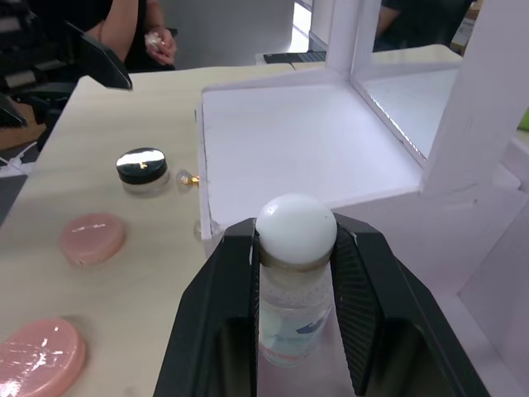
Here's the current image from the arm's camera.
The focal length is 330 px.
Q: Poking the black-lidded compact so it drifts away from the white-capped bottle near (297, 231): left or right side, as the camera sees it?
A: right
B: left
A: A
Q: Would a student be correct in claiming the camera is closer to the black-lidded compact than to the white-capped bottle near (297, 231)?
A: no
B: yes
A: A
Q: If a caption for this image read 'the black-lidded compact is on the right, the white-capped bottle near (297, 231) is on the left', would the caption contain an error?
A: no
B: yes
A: B
